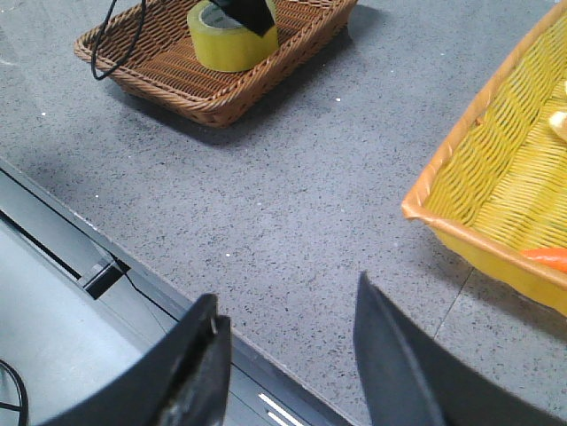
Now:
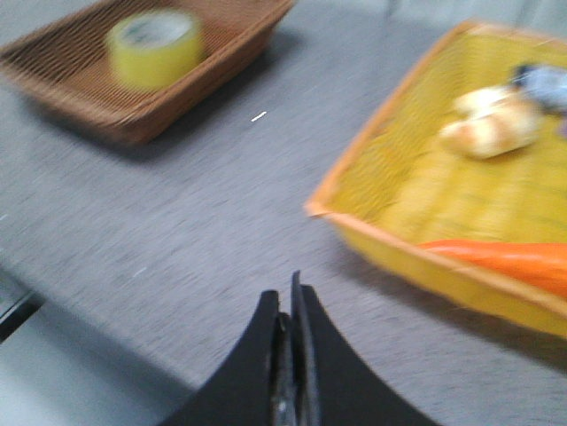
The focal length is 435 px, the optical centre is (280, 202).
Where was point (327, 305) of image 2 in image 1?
[417, 304]
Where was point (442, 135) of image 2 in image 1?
[545, 124]
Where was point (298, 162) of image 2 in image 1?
[382, 150]
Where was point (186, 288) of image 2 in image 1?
[272, 276]
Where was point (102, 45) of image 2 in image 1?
[182, 22]
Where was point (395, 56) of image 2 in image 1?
[488, 33]
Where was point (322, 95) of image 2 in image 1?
[407, 76]
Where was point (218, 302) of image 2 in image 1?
[304, 292]
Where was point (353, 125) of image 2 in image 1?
[441, 110]
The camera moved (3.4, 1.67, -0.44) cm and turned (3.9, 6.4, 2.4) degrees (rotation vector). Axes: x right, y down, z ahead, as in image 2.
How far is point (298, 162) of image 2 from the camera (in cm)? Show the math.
Match in image 1: (382, 150)
Lens distortion: small
Corrected for the turn = (382, 150) rotated by (-3.9, -6.4, -2.4) degrees = (330, 177)
Shift in x = 330 - 298 = 32 px
Pixels from centre = 330 - 280 = 50 px
Depth = (focal length × move right - pixels from centre × move ahead) / shift = (435 × 3.4 - 50 × (-0.44)) / 32 = (1479 - (-22)) / 32 = 1501 / 32 = 46.9 cm
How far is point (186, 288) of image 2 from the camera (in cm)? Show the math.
Match in image 1: (272, 276)
Lens distortion: small
Corrected for the turn = (272, 276) rotated by (-3.9, -6.4, -2.4) degrees = (226, 309)
Shift in x = 226 - 186 = 40 px
Pixels from centre = 226 - 280 = -54 px
Depth = (focal length × move right - pixels from centre × move ahead) / shift = (435 × 3.4 - (-54) × (-0.44)) / 40 = (1479 - 23.76) / 40 = 1455.24 / 40 = 36.4 cm
